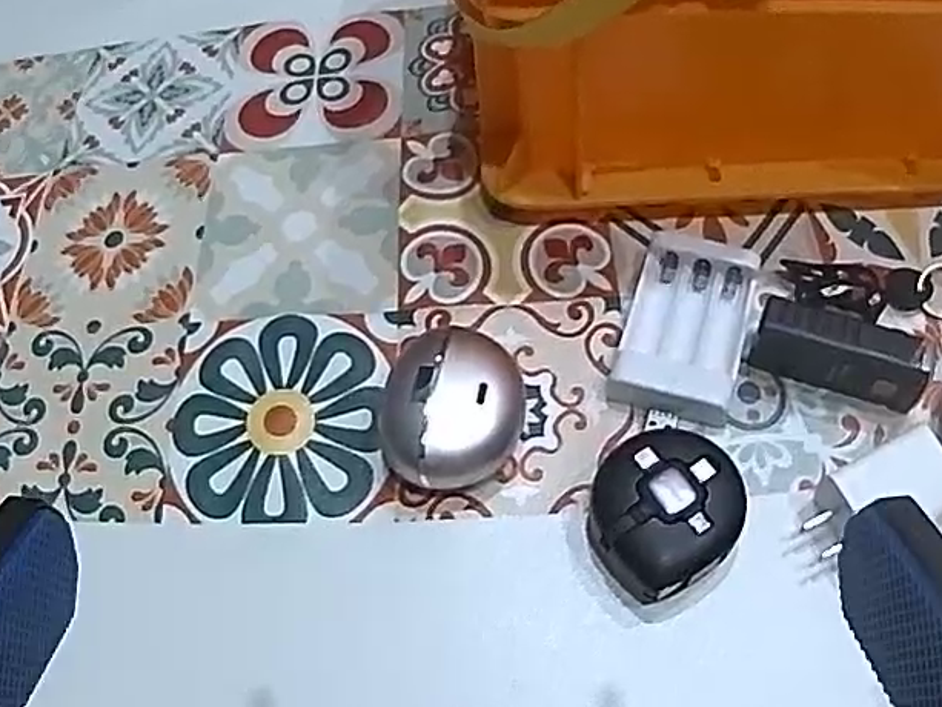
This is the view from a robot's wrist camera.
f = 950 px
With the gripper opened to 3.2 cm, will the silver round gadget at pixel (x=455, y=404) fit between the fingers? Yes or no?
no
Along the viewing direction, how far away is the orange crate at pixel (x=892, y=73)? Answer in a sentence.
Along the camera's viewing axis, the orange crate at pixel (x=892, y=73) is 35.5 cm out.
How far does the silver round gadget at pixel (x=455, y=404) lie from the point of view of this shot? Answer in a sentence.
The distance from the camera to the silver round gadget at pixel (x=455, y=404) is 33.4 cm.
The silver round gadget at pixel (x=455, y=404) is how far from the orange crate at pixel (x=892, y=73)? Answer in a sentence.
distance from the orange crate at pixel (x=892, y=73) to the silver round gadget at pixel (x=455, y=404) is roughly 22.0 cm
